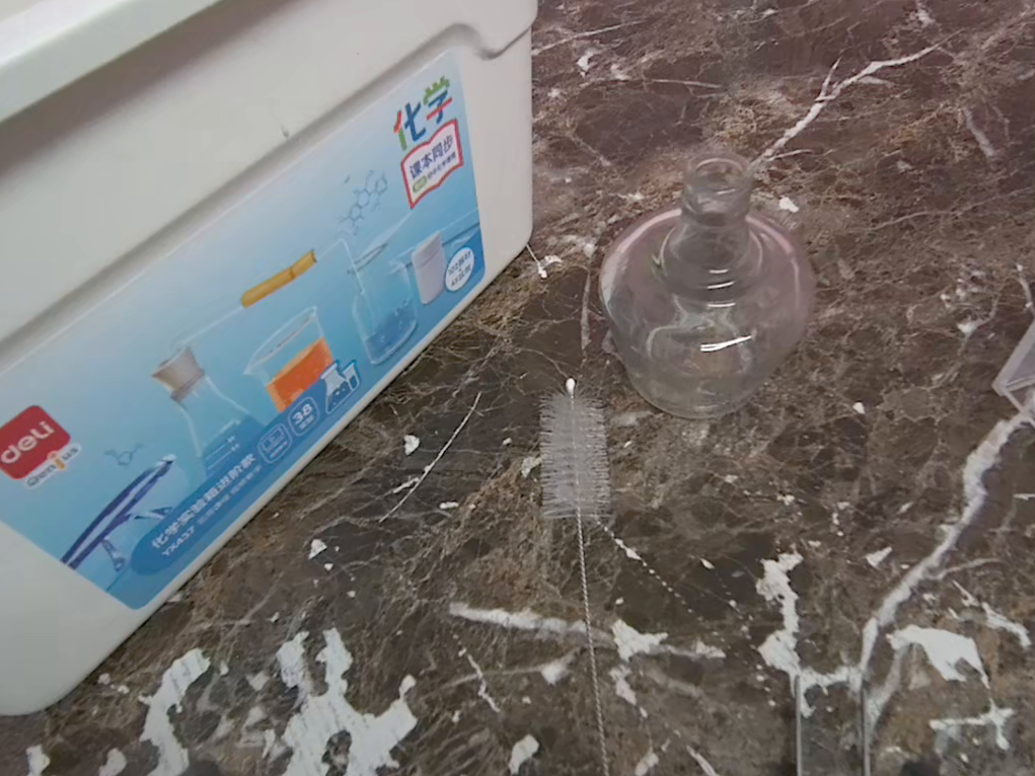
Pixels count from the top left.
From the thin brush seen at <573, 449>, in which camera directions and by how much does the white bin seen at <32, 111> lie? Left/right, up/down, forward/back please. left by 4.4 inches / up by 2.7 inches / back by 5.0 inches
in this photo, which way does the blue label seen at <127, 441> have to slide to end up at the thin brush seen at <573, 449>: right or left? right
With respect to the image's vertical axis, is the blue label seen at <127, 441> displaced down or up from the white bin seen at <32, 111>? down
